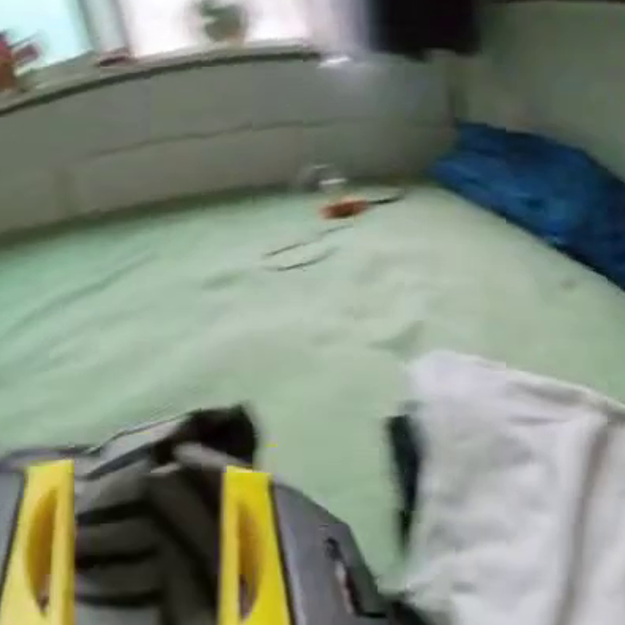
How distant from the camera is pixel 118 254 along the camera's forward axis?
88.5cm

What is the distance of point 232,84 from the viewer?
1.21m

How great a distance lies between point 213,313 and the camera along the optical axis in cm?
60.6

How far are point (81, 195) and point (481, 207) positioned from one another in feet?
3.47

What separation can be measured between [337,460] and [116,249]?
2.476ft

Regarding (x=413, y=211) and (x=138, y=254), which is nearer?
(x=138, y=254)

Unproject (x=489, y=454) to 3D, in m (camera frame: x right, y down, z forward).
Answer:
(0.106, 0.073, 0.249)

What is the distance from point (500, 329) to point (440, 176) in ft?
2.66

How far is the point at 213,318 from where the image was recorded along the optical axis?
1.942 ft

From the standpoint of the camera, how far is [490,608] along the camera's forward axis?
0.18 metres

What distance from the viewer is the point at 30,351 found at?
1.743 feet

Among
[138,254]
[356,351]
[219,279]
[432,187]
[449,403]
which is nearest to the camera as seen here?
[449,403]

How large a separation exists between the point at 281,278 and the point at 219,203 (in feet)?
1.78

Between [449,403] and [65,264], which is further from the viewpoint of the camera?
[65,264]

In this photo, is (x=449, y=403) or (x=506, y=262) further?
(x=506, y=262)

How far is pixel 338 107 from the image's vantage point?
130.1cm

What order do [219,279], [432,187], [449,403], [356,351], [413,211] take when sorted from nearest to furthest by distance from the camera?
[449,403] < [356,351] < [219,279] < [413,211] < [432,187]

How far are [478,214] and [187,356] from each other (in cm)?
81.1

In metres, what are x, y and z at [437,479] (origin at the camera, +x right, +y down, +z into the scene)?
(0.076, 0.090, 0.249)

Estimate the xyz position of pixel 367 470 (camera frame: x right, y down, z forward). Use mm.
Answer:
(47, 119, 342)

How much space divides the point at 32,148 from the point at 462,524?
1369mm

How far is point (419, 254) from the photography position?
798mm

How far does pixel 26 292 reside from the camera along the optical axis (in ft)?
2.43
